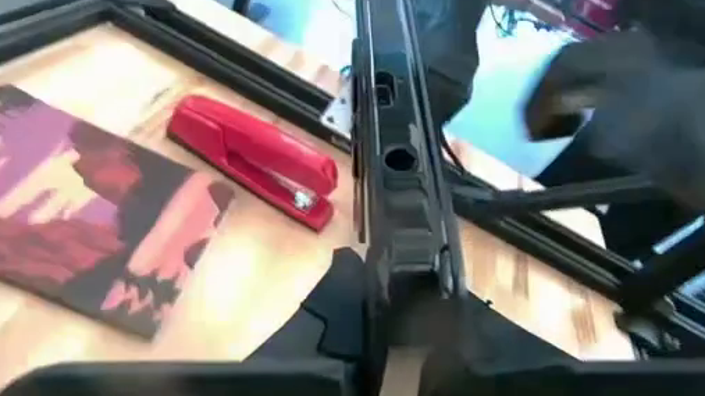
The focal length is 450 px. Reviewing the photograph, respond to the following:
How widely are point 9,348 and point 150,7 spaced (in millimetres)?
476

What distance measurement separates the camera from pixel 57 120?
40.1cm

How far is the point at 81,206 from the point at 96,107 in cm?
14.0

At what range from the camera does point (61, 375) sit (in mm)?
35

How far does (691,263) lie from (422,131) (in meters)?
0.574

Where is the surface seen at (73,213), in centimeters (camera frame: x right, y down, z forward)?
(-22.1, 1.2, 34.8)

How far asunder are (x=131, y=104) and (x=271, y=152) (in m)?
0.171

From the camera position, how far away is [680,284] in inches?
20.97

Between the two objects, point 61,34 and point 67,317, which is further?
point 61,34

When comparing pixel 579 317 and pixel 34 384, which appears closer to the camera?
pixel 34 384

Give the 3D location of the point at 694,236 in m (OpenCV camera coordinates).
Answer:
(0.382, 0.044, 0.506)

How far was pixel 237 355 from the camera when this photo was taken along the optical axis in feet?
1.109

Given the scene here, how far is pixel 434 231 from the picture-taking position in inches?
2.79

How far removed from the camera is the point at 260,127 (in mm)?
444

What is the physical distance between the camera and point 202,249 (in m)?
0.376

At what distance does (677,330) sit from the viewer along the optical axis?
601mm

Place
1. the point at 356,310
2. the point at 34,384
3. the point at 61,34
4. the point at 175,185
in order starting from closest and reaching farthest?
the point at 34,384 → the point at 356,310 → the point at 175,185 → the point at 61,34

